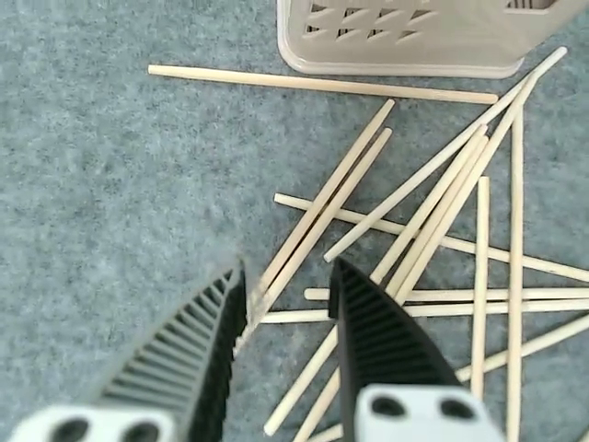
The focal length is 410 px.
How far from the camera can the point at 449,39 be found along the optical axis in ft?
0.669

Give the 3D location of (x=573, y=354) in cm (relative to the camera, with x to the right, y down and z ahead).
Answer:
(14.3, 6.7, 21.2)

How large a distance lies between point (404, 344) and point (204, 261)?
130 mm

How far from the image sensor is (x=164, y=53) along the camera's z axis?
221mm

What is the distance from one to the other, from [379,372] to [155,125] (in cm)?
17.5

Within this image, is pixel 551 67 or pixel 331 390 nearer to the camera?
pixel 331 390

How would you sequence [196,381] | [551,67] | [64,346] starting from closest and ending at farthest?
[196,381]
[64,346]
[551,67]

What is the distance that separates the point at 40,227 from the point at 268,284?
0.369 ft

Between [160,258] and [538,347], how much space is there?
0.194 meters

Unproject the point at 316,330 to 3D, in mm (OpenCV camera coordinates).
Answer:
(11, 53, 203)

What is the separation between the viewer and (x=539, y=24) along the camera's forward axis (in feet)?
0.631

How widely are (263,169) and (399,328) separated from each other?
0.435 feet

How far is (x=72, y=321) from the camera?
195 mm

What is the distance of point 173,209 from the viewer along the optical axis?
20.7 centimetres

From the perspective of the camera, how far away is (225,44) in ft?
0.738

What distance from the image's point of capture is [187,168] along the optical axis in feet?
0.693

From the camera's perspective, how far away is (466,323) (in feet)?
0.688

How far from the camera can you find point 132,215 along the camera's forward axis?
0.205m

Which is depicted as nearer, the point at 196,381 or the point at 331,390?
the point at 196,381

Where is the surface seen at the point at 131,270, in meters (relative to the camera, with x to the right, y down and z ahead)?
(-0.078, 0.023, 0.201)

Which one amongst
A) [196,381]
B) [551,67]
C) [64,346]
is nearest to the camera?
[196,381]

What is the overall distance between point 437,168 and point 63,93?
19.8 centimetres
